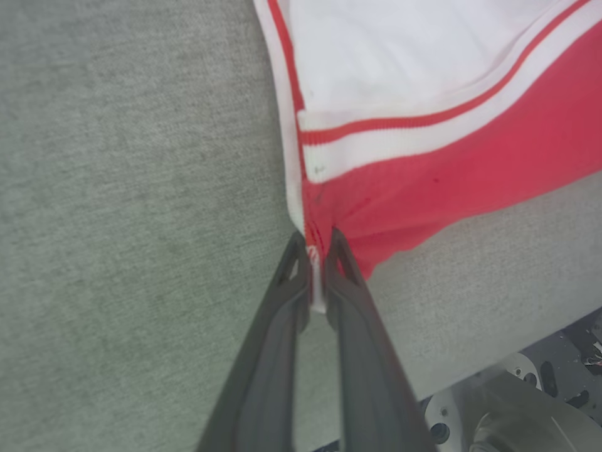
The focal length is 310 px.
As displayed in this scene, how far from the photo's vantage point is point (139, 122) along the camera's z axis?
10.8 cm

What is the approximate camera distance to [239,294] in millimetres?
120

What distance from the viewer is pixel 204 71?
109 millimetres

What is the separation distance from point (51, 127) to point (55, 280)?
0.05 metres

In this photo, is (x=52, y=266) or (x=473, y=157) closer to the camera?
(x=52, y=266)

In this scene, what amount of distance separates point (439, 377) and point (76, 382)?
15.1 cm

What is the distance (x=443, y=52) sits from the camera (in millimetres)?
121

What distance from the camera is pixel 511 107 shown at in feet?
0.41

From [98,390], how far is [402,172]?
0.463 feet

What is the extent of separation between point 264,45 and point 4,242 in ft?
0.36

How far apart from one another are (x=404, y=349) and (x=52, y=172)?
154 mm

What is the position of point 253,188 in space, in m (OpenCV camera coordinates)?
(-0.017, -0.014, 0.115)

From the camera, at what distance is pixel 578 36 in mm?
127

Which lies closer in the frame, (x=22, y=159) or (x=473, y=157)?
(x=22, y=159)

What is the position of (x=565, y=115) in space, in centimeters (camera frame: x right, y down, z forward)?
(13.0, -5.4, 13.5)

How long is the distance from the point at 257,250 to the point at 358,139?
5.7 centimetres

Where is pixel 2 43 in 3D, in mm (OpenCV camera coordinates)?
(-98, -60, 101)

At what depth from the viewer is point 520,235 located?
0.14 m

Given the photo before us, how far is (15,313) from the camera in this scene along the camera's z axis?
0.358 feet

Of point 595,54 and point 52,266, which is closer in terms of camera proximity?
point 52,266

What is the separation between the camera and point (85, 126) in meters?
0.11
